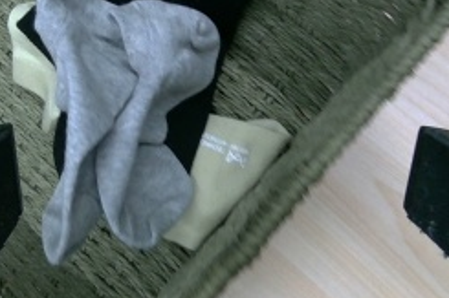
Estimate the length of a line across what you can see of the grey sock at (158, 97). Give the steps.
Physical span ≈ 12.5 cm
Edges: (143, 248), (168, 4)
Apparent span = √((168 - 143)² + (248 - 4)²) = 245 px
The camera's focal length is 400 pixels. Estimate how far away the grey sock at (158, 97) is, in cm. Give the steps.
Distance = focal length · physical span / apparent span = 400 · 12.5 / 245 = 20.4 cm
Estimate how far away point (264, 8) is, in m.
0.249
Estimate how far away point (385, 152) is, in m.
0.233
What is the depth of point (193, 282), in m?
0.135
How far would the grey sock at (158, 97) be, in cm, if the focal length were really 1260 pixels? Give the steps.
Distance = focal length · physical span / apparent span = 1260 · 12.5 / 245 = 64.3 cm
